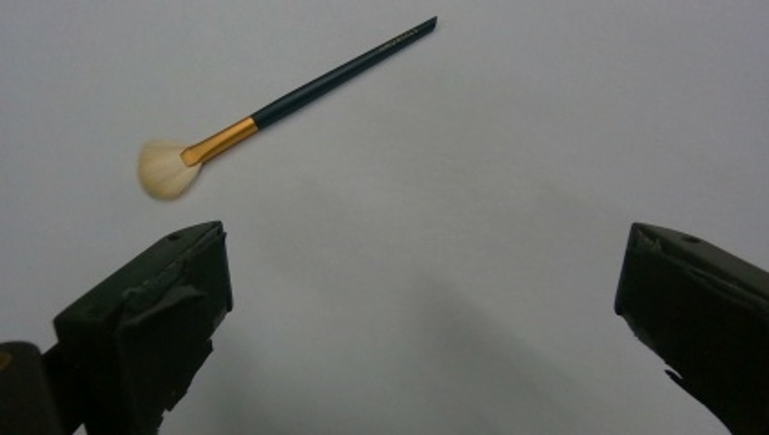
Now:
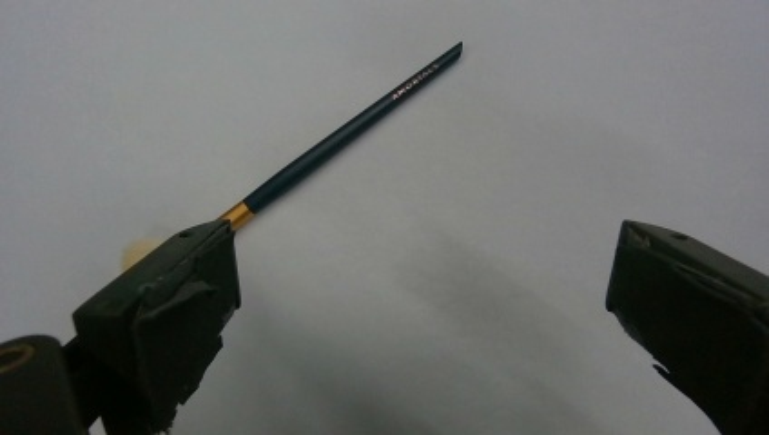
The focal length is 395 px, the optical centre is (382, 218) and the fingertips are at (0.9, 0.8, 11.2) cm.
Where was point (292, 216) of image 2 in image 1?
[289, 136]
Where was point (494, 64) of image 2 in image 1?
[462, 34]
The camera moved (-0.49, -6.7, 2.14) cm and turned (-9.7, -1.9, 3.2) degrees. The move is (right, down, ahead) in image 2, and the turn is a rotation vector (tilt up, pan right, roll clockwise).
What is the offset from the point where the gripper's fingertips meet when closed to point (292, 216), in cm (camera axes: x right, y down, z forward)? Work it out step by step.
In image 1: (289, 136)
Lens distortion: small
With the camera's turn undone = (289, 136) rotated by (9.7, 1.9, -3.2) degrees = (292, 69)
Parallax in y = 69 - 216 = -147 px
Pixels from centre = 69 - 218 = -149 px
Depth = (focal length · move down - pixels from centre · move ahead) / parallax = (395 · (-6.7) - (-149) · 2.14) / (-147) = (-2646.5 - (-318.86)) / (-147) = -2327.64 / (-147) = 15.8 cm
Right of the camera = (x - centre x) · depth / focal length = (292 - 382) · 15.8 / 395 = -3.6 cm
Down from the camera = (y - centre y) · depth / focal length = (216 - 218) · 15.8 / 395 = -0.1 cm
Offset = (right, down, depth) - fingertips = (-3.6, -0.1, 15.8) - (0.9, 0.8, 11.2) = (-4.5, -0.9, 4.6) cm
If I closed now, would that point be between the fingertips? no
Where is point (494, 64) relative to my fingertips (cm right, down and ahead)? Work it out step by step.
In image 1: (462, 34)
Lens distortion: small
With the camera's turn undone = (462, 34) rotated by (9.7, 1.9, -3.2) degrees = (471, -62)
Parallax in y = -62 - 64 = -126 px
Pixels from centre = -62 - 218 = -280 px
Depth = (focal length · move down - pixels from centre · move ahead) / parallax = (395 · (-6.7) - (-280) · 2.14) / (-126) = (-2646.5 - (-599.2)) / (-126) = -2047.3 / (-126) = 16.2 cm
Right of the camera = (x - centre x) · depth / focal length = (494 - 382) · 16.2 / 395 = 4.6 cm
Down from the camera = (y - centre y) · depth / focal length = (64 - 218) · 16.2 / 395 = -6.3 cm
Offset = (right, down, depth) - fingertips = (4.6, -6.3, 16.2) - (0.9, 0.8, 11.2) = (3.7, -7.1, 5.0) cm
If I closed now, would that point be between the fingertips? no
